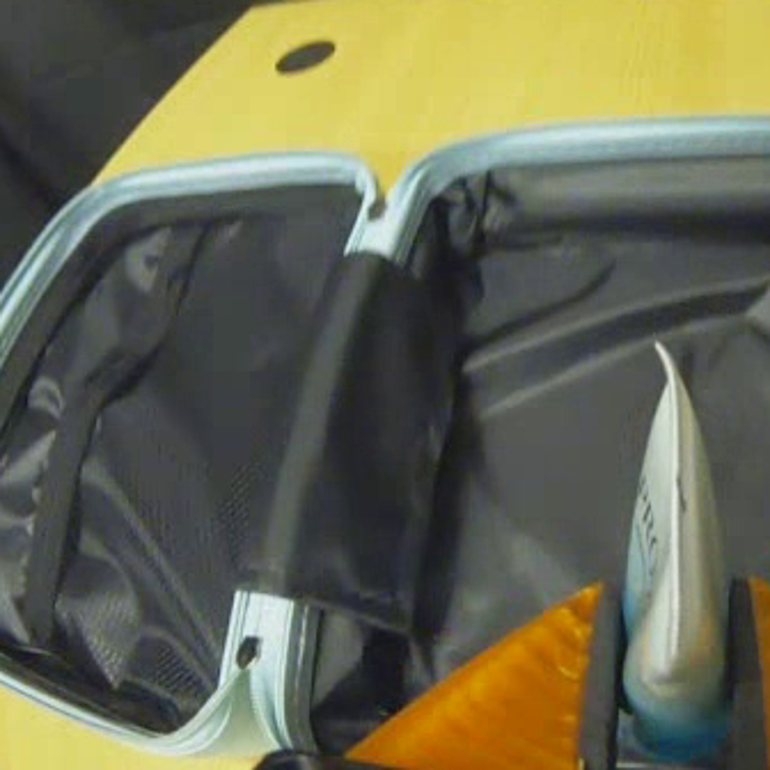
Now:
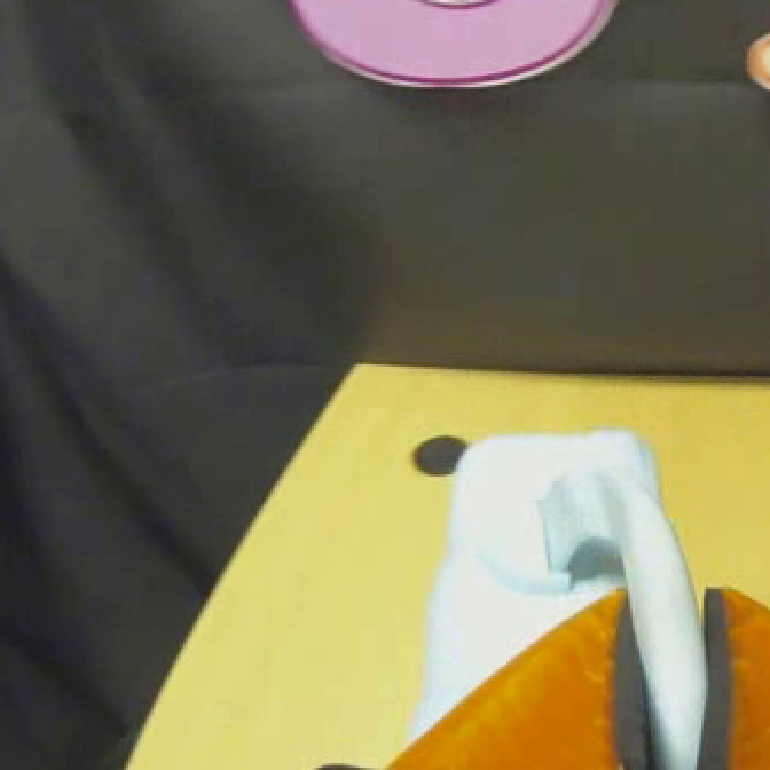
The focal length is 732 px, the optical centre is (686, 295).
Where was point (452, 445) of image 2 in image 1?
[319, 48]
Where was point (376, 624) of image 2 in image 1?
hidden
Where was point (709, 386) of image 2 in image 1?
out of view
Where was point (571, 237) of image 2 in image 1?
out of view
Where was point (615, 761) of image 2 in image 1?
on the gripper
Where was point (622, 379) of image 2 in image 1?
out of view
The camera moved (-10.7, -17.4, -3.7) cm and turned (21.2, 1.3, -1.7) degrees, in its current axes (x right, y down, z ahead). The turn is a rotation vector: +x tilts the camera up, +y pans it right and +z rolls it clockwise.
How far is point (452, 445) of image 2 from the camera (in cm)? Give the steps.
Match in image 1: (319, 48)
Lens distortion: too large to triangulate
Depth ~ 60.8 cm
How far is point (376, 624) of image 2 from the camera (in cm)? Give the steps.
Match in image 1: hidden, so can't triangulate
Depth ~ 42.7 cm
